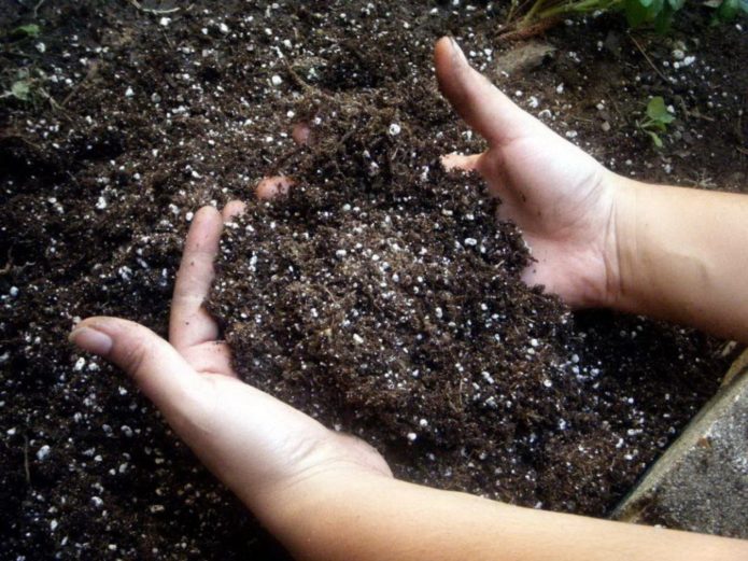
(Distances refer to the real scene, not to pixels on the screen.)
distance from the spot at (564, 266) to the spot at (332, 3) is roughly 0.30 meters
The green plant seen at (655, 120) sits 0.91 meters from the camera.
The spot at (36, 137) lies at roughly 0.85 meters from the camera.
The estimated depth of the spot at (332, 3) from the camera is 0.92 meters.
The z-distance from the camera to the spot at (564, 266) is 0.82 meters.
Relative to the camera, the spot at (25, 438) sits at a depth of 0.78 meters.
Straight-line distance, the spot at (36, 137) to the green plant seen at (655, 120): 0.50 meters.
